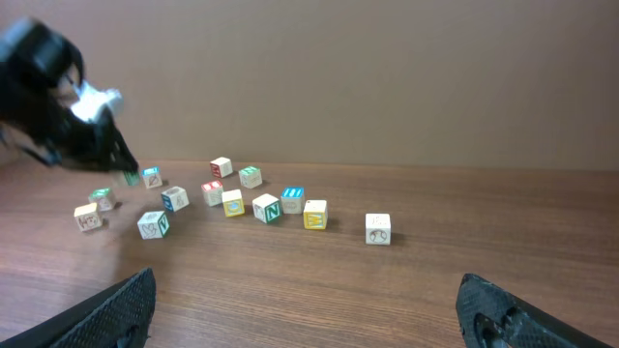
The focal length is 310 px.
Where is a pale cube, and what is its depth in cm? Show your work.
Pixel: (377, 220)
Endpoints: (378, 214), (378, 244)
Apparent size = 244 - 214 = 30 px
Physical size ≈ 3.8 cm
Depth = focal length * physical size / apparent size = 310 * 3.8 / 30 = 39.3 cm
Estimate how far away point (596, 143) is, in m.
0.519
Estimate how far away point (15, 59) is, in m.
0.358
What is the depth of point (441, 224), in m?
0.429
